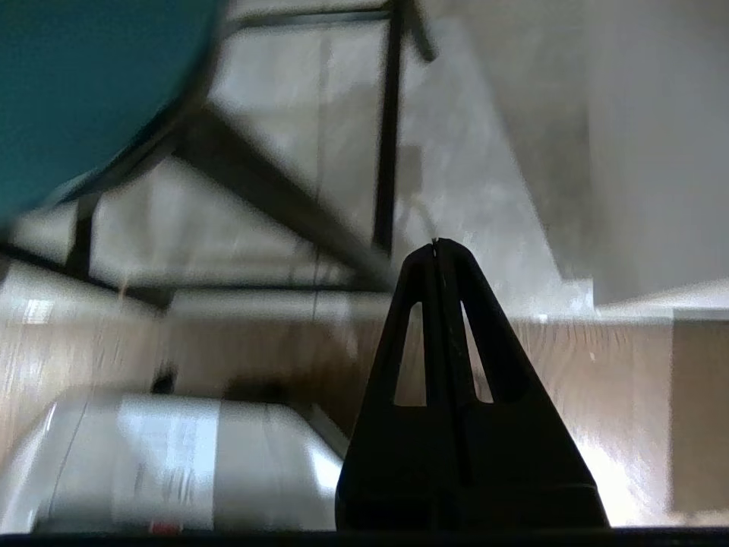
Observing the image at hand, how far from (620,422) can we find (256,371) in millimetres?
501

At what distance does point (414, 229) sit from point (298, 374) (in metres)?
0.265

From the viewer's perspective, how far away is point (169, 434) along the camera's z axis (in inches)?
18.59

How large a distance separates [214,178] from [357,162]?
497 mm

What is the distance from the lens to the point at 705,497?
1.879ft

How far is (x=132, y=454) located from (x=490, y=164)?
1.823ft

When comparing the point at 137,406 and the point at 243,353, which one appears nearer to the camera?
the point at 137,406

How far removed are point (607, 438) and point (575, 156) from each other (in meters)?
0.379

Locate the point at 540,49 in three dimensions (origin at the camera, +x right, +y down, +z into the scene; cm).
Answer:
(25.3, -32.3, 68.5)

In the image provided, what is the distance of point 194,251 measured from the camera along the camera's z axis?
759 mm

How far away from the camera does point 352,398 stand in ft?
2.268

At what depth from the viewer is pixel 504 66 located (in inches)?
27.38

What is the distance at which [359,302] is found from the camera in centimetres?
70.1

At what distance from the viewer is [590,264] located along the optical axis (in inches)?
25.03

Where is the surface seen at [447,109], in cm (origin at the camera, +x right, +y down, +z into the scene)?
(12.1, -23.9, 70.7)

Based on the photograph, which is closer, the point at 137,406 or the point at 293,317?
the point at 137,406

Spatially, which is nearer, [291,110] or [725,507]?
[725,507]

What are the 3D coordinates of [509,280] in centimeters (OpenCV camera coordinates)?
(19.7, 1.0, 65.6)

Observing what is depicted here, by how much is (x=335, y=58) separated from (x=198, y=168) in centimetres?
59.2

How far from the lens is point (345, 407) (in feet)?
2.247

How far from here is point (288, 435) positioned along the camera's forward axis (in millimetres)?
460
